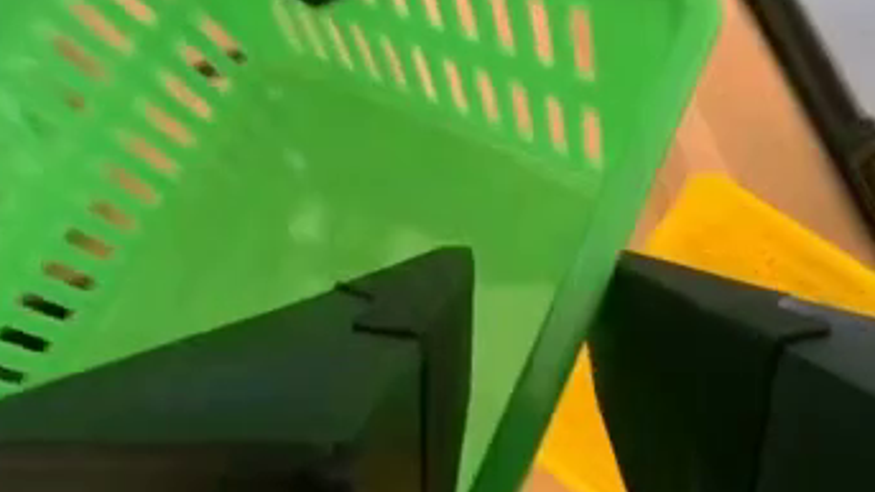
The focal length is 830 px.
(1) If you pull the yellow basket near 720,235 toward the centre of the photo, on which side of it are you, left or right?
A) left
B) right
Solution: A)
(2) Would turning the camera right reduce the error in centring the green basket near 182,149?
A) no
B) yes
Solution: A)
